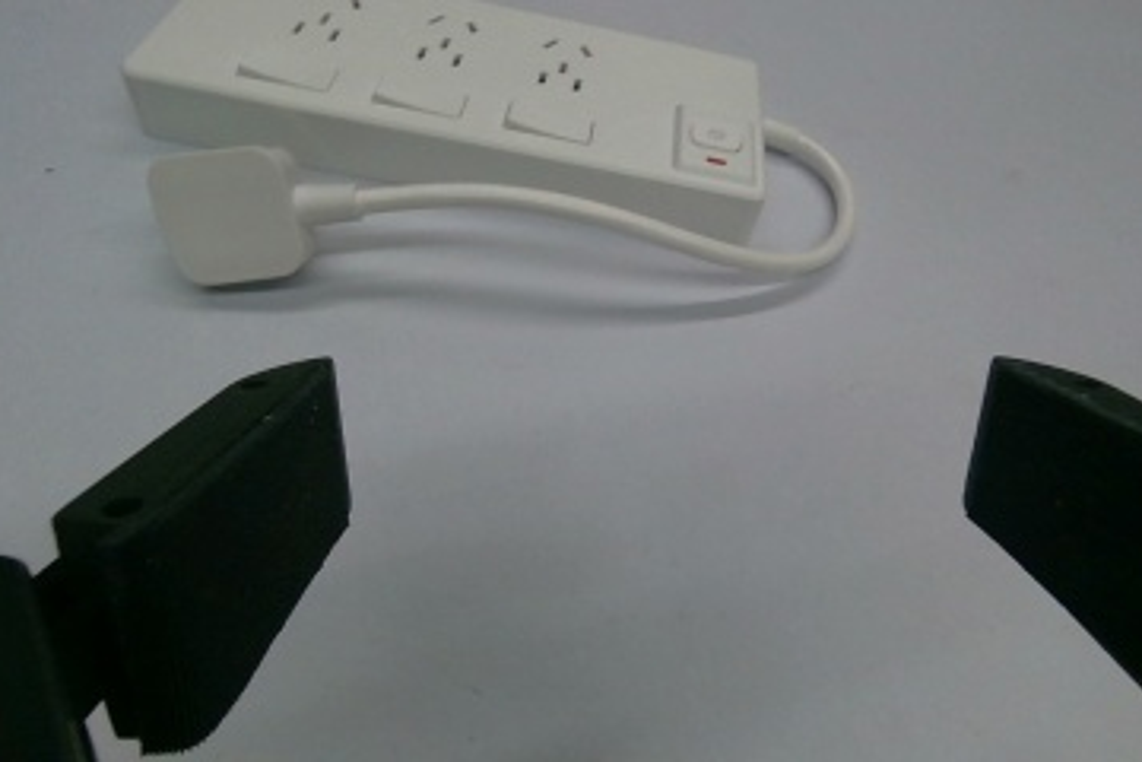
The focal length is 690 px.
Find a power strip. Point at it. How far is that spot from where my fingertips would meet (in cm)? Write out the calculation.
Where the fingertips would meet: pixel (674, 421), depth ≈ 11.2 cm
Power strip: pixel (407, 90), depth ≈ 23.0 cm
Forward = object depth - fingertip depth = 23.0 - 11.2 = 11.8 cm
Right of the fingertips ≈ -7.8 cm
Down from the fingertips ≈ -10.4 cm
Distance = √(forward² + right² + down²) = √(11.8² + (-7.8)² + (-10.4)²) = 17.6 cm
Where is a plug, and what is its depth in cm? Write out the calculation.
Location: (236, 214)
Opposite edges: (160, 225), (352, 201)
Size in pixels = √((352 - 160)² + (225 - 201)²) = 193 px
Actual size ≈ 5.2 cm
Depth = focal length × actual size / size in pixels = 690 × 5.2 / 193 = 18.6 cm
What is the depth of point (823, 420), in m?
0.213
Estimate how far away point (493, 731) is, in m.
0.151
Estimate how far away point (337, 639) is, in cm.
15.7
